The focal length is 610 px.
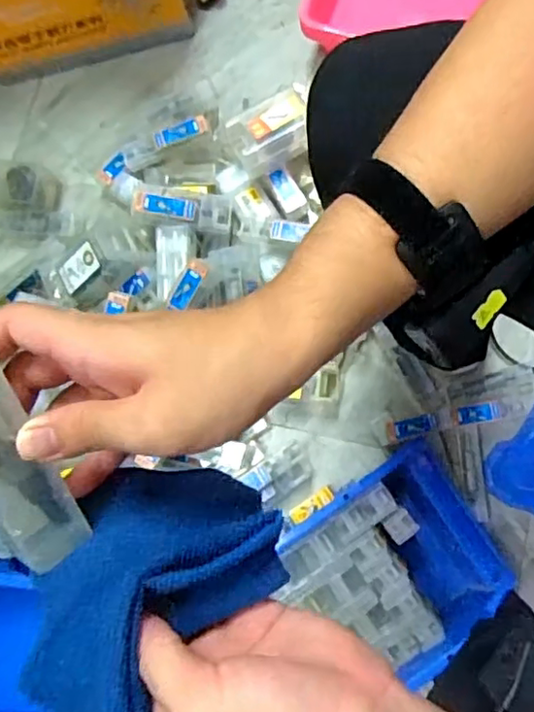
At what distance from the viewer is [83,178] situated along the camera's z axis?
88.7 cm

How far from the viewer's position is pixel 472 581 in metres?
0.691

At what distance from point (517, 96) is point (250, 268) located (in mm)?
556

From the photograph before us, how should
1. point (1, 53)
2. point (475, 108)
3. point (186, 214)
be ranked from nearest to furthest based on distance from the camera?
point (475, 108) → point (186, 214) → point (1, 53)

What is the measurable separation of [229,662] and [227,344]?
0.408 ft

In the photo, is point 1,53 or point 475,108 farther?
point 1,53

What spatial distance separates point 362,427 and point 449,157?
0.573 meters

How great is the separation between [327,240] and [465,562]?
0.575 meters

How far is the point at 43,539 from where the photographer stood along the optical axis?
30.9 centimetres

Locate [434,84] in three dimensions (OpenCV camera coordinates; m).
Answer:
(0.076, -0.121, 0.262)

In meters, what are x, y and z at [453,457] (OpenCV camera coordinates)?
(0.243, 0.130, 0.756)

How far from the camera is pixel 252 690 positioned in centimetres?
23.9

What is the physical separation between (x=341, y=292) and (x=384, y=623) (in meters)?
0.520

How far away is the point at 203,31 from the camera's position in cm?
92.1

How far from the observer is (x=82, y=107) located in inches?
36.80

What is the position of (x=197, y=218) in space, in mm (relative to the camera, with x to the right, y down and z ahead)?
(-77, -172, 782)

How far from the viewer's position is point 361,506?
0.695m

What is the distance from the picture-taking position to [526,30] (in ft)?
0.785

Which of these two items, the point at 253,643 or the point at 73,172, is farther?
the point at 73,172

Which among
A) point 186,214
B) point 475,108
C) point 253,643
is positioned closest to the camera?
point 475,108

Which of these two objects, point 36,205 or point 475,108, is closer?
point 475,108

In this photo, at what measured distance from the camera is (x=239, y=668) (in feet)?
0.806

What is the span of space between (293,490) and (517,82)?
61.0 centimetres
